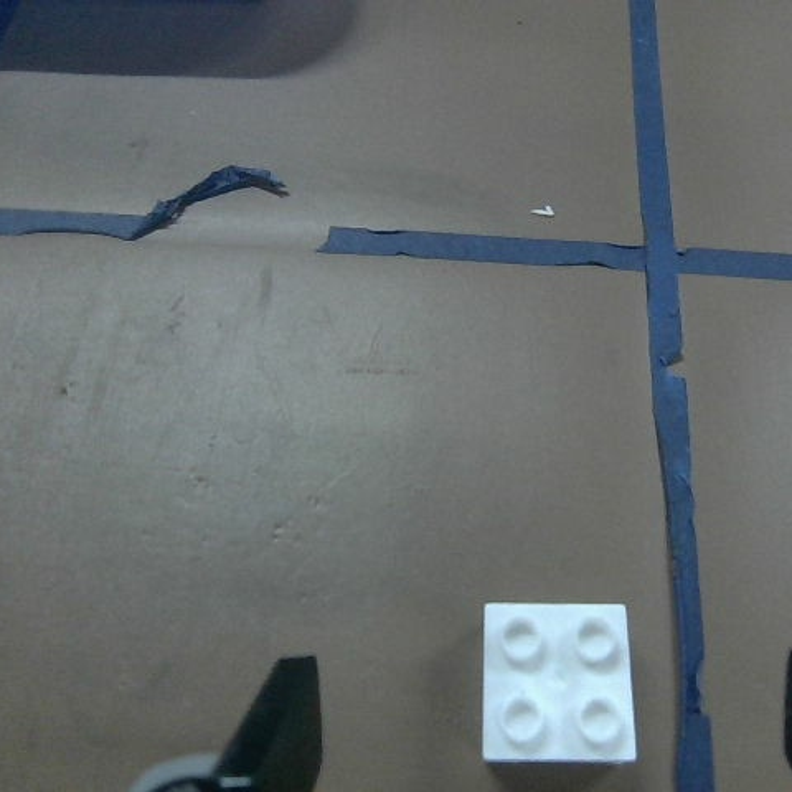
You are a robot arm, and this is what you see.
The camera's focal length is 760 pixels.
The estimated depth of the block near [560, 678] from the camera is 16.3 centimetres.
